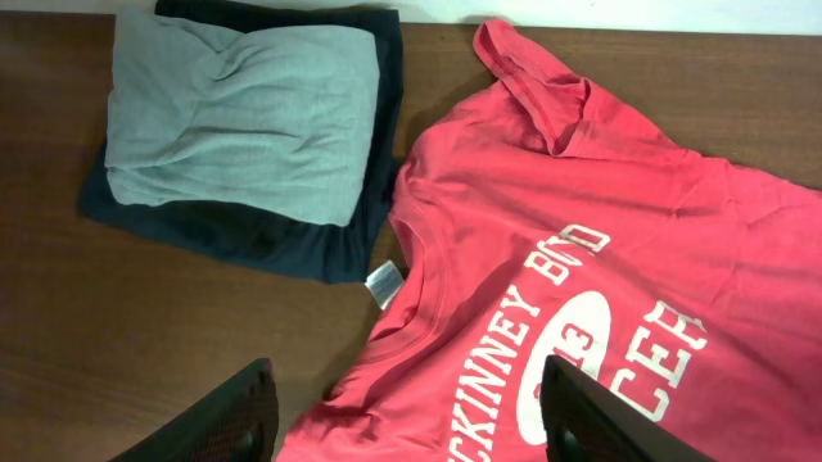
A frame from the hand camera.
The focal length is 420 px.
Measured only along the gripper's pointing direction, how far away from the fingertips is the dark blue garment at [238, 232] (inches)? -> The dark blue garment at [238, 232]: 10.0 in.
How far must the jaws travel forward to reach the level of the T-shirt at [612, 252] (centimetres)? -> 27.1 cm in the pointing direction.
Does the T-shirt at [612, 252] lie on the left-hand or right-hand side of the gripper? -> right
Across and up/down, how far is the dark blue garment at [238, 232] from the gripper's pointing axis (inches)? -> To line the gripper up with the dark blue garment at [238, 232] in its own frame, it should move 5.9 in to the left and 3.5 in down.
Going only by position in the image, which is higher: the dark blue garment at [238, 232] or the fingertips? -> In the image, the dark blue garment at [238, 232] appears higher than the fingertips.
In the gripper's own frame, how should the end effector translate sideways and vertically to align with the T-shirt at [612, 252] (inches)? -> The sideways and vertical offset from the gripper's axis to the T-shirt at [612, 252] is 7.4 in to the right and 4.6 in down.
